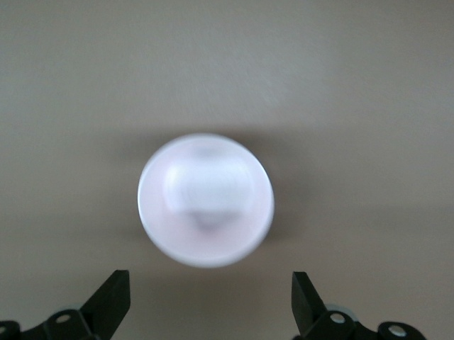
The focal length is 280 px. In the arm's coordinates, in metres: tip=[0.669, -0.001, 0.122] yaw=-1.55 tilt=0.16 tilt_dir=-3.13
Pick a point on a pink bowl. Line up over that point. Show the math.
Pink bowl: at (206, 200)
Where the gripper would land: (219, 205)
Error right in the picture ≈ -0.014 m
Error up in the picture ≈ 0.005 m
Picture right, in the arm's axes = (cos(yaw), sin(yaw)) = (cos(-1.55), sin(-1.55)) = (0.021, -1.000)
Picture up, in the arm's axes = (-sin(yaw), cos(yaw)) = (1.000, 0.021)
Move = error right × picture right + error up × picture up = -0.014 × (0.021, -1.000) + 0.005 × (1.000, 0.021) = (0.005, 0.014) m
New position = tip + move = (0.669, -0.001) + (0.005, 0.014) = (0.674, 0.013) m
Distance to move = √(0.005² + 0.014²) = 0.015 m
Lined up before moving (within 0.02 m)? 0.015 < 0.02, so yes
